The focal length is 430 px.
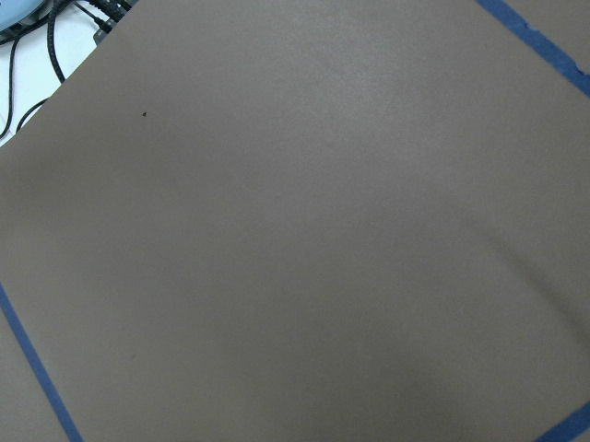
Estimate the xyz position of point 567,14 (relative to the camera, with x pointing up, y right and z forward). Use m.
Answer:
(0.118, 0.156, 0.244)

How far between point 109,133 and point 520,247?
11.66 inches

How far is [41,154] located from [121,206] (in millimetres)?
94

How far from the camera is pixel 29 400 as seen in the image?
320mm

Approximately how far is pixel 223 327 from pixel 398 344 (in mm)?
113

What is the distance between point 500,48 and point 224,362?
259 millimetres

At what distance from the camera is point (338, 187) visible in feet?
0.889

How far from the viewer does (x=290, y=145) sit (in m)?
0.284

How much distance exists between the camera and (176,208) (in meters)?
0.303

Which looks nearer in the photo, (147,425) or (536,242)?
(536,242)

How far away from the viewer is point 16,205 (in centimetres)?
34.8

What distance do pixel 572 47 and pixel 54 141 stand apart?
0.369m

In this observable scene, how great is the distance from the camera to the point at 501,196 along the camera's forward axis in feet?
0.795

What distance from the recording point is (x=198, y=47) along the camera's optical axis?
315 millimetres

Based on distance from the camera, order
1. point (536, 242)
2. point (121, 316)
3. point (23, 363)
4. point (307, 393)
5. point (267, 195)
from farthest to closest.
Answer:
point (23, 363), point (121, 316), point (267, 195), point (307, 393), point (536, 242)

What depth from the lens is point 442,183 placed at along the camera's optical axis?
0.253m

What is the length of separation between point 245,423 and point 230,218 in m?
0.131

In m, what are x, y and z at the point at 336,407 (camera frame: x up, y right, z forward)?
(-0.112, 0.024, 0.254)

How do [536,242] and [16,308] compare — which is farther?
[16,308]

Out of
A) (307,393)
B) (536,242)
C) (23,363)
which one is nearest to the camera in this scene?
(536,242)

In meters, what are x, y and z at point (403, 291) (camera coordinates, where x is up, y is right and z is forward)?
(-0.042, 0.063, 0.252)

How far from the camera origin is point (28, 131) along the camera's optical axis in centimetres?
35.5

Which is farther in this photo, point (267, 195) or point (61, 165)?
point (61, 165)
